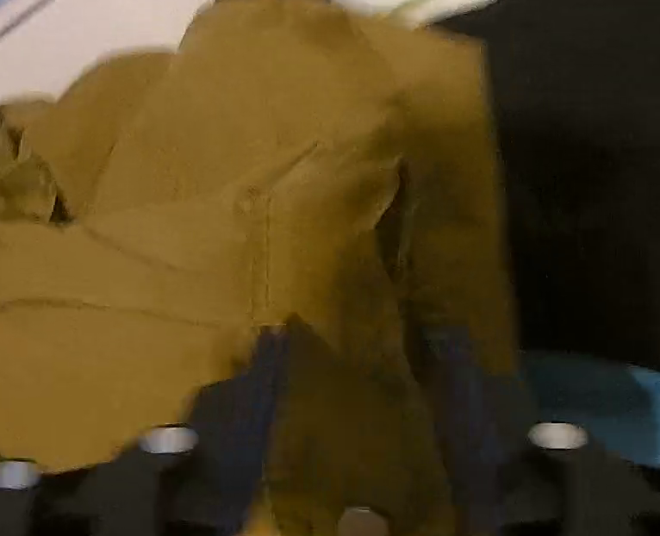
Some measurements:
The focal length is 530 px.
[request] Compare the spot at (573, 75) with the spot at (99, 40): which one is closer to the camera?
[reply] The spot at (573, 75)
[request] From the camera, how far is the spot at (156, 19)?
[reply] ~0.299 metres
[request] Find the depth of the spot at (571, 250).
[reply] ~0.146 metres
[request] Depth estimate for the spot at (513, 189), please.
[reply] ~0.161 metres
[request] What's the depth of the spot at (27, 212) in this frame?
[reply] ~0.289 metres
